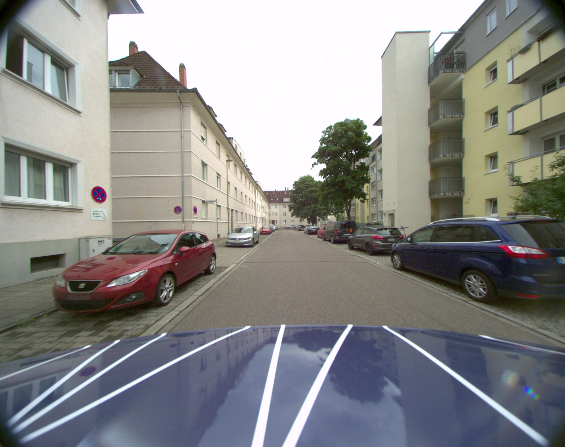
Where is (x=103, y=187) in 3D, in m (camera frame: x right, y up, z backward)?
(-6.51, 1.38, -7.18)

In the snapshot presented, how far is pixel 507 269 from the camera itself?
339 cm

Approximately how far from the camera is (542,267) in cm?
325

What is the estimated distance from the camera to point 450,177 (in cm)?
1629

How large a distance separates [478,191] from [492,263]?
44.2 feet

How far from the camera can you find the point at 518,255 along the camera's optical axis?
3.37m

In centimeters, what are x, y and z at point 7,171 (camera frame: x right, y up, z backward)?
(-703, 138, -506)

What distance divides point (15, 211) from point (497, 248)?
34.5 ft

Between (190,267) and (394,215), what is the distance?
53.5ft

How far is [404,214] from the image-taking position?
15.3 m

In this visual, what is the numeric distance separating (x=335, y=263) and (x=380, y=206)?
836 inches

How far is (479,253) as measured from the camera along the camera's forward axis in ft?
12.9

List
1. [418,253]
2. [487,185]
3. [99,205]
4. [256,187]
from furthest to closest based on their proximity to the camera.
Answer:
[256,187] → [487,185] → [99,205] → [418,253]

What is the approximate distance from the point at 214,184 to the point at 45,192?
12.3 meters

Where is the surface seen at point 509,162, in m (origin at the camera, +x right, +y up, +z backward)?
(12.86, 3.58, -11.28)

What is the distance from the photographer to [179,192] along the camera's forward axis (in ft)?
43.4

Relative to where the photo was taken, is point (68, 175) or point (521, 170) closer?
point (68, 175)

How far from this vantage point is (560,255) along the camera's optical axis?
3.25 metres

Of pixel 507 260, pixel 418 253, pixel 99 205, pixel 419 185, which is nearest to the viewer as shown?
pixel 507 260

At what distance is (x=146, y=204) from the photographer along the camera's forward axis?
43.5 feet

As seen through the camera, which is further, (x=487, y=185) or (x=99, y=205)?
(x=487, y=185)

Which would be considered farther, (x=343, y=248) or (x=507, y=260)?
(x=343, y=248)

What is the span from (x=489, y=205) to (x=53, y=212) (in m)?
20.9
